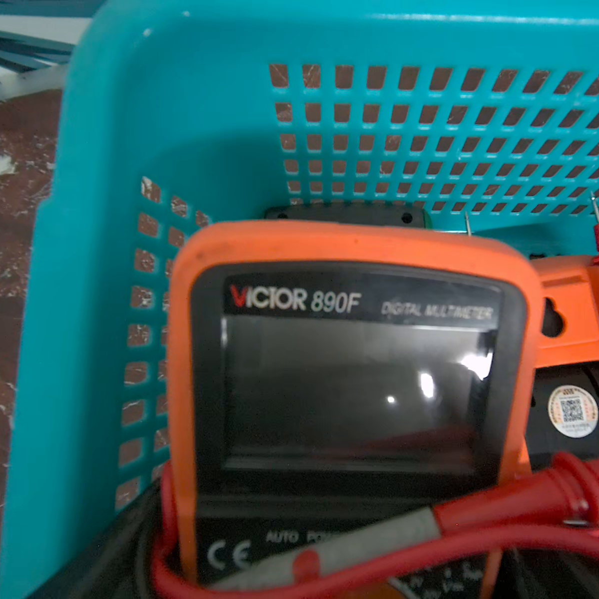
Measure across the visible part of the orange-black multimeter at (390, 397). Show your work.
True span: about 7.6 cm
Opposite edges: (168, 404), (531, 394)
Span in the image = sqrt((531 - 168)^2 + (404 - 394)^2) = 363 px
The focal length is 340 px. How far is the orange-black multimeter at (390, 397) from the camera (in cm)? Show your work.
Distance = focal length * true span / span in the image = 340 * 7.6 / 363 = 7.1 cm
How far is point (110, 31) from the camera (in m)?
0.089
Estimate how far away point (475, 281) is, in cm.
6.7
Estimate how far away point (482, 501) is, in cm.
6.9
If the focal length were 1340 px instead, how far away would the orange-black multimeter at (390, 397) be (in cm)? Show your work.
Distance = focal length * true span / span in the image = 1340 * 7.6 / 363 = 28.1 cm
